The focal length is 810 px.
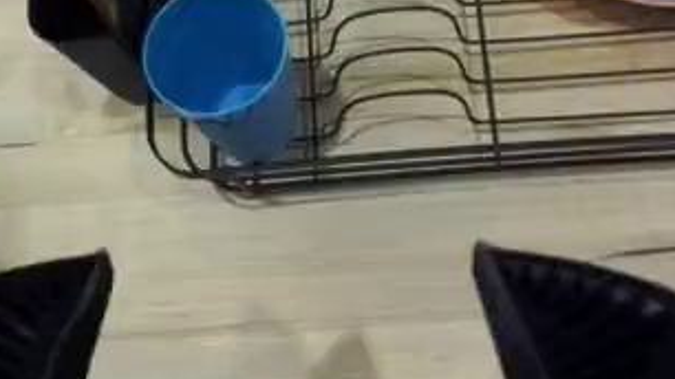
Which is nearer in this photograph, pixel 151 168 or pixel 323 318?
pixel 323 318

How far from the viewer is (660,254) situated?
48.4 centimetres

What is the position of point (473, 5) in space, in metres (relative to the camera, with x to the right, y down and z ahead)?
(0.087, -0.120, 0.533)

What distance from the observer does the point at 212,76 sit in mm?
485

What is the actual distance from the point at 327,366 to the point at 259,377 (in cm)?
4.1

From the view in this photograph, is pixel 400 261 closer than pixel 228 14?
No

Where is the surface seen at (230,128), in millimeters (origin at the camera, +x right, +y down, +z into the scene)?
(-56, -32, 416)

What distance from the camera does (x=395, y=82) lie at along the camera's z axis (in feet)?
1.72

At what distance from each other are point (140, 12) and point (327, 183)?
6.16 inches

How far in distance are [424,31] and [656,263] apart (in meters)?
0.20

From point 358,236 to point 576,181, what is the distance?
136 mm

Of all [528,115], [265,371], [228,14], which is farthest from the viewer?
[528,115]

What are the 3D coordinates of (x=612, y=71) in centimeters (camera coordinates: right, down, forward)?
(16.9, -7.3, 51.2)

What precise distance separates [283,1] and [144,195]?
0.528ft

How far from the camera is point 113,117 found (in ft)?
1.75

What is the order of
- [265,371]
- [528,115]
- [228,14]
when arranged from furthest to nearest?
[528,115], [265,371], [228,14]

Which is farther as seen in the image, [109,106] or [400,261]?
[109,106]

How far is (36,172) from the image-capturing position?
0.53 m

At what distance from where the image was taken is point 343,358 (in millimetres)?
478

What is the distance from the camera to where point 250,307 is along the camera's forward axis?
491 mm

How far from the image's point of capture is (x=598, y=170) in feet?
1.64

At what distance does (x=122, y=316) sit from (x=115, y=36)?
181 millimetres

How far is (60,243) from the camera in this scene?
1.674 feet
